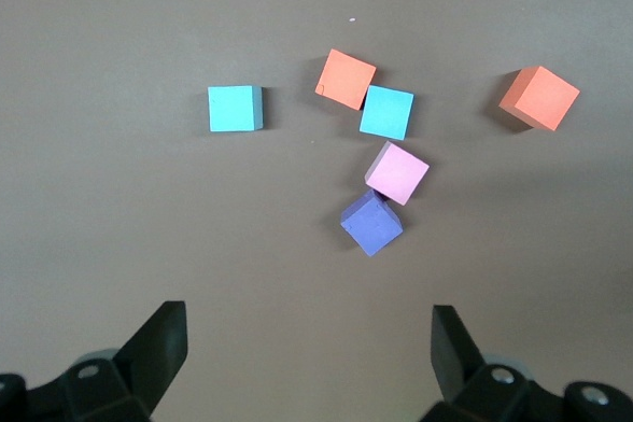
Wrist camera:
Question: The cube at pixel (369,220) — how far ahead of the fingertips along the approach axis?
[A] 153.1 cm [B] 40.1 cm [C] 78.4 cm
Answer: B

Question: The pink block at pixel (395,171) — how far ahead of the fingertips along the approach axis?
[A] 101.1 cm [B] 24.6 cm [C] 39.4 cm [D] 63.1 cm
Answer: C

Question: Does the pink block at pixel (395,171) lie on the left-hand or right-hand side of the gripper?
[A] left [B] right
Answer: B

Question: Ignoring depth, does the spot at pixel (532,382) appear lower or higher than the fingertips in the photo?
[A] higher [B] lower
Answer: B

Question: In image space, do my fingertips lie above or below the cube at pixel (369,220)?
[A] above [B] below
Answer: B

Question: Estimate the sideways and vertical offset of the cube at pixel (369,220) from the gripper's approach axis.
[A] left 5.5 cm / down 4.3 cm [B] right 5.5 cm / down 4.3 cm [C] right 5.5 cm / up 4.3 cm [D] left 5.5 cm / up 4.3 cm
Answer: B

